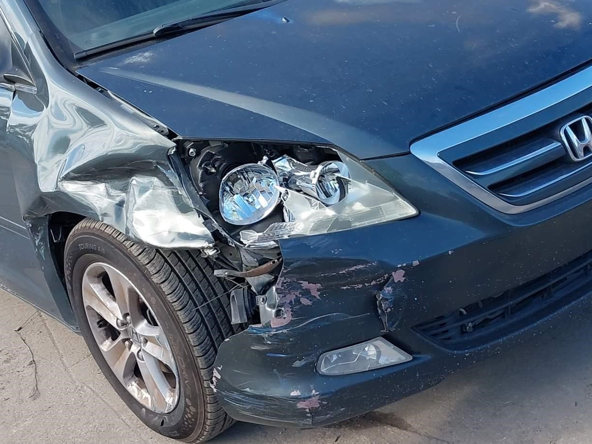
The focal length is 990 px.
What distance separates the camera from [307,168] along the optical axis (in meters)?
2.78

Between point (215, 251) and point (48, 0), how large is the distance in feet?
4.20

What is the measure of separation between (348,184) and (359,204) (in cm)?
6

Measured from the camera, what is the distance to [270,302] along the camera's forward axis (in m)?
2.77

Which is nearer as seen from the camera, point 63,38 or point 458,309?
point 458,309

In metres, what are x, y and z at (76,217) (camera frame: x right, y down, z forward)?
(-0.74, -0.02, 3.39)

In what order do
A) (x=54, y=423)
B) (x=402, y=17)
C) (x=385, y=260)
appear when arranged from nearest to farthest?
1. (x=385, y=260)
2. (x=402, y=17)
3. (x=54, y=423)

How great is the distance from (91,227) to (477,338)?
4.10 feet

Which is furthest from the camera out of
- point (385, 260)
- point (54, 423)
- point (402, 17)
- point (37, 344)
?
point (37, 344)

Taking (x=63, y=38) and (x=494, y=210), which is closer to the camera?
(x=494, y=210)

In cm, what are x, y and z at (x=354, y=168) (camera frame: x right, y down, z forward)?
(16, -15, 271)

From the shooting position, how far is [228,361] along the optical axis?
2906 millimetres

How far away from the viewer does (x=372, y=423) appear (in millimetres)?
3340

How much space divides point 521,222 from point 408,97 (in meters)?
0.47

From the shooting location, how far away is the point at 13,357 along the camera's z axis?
4.48 meters

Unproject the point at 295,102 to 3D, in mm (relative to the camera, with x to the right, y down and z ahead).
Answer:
(-3, -341, 2824)

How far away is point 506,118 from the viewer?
2763mm

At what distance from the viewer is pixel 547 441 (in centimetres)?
299

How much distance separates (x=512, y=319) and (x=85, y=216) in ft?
4.50

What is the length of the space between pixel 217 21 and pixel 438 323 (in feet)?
4.36

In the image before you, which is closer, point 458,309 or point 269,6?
point 458,309

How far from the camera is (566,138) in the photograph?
2816mm

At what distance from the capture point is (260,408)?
2.89 m
